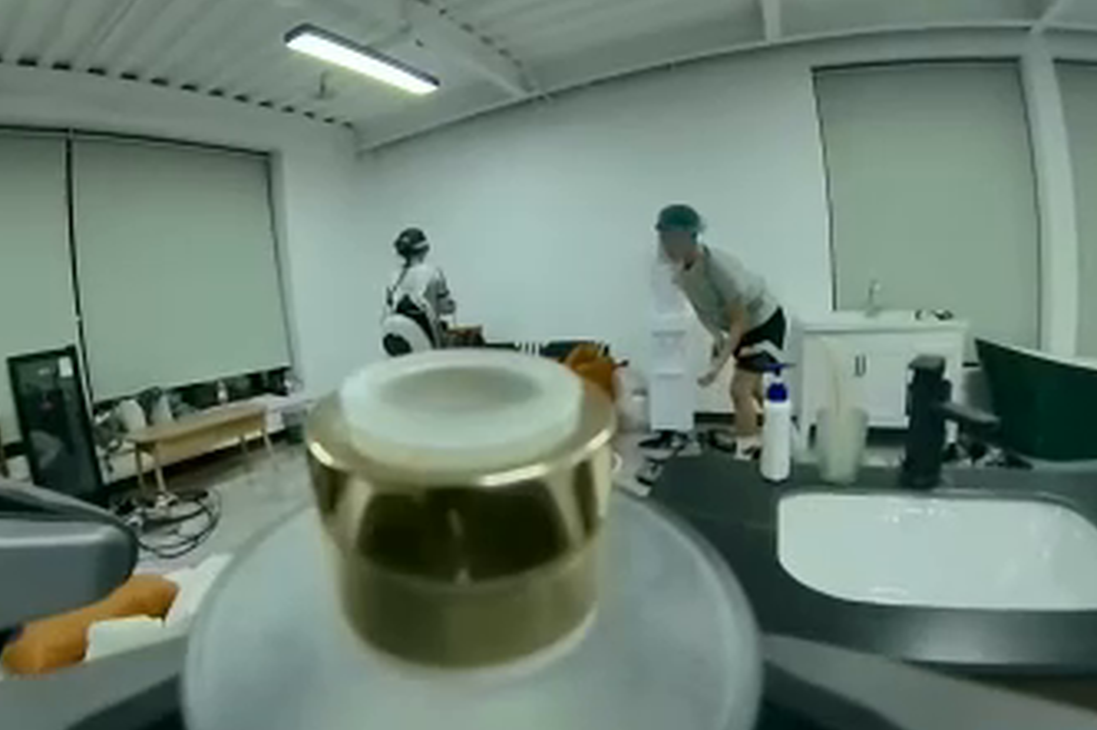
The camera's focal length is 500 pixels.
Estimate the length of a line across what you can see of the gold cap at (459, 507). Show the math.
Real size ≈ 4.4 cm
Opposite edges: (459, 355), (459, 665)
Size in the image = 665 - 355 = 310 px
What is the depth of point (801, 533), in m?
0.525
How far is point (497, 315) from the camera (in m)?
3.898
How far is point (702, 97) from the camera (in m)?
2.820
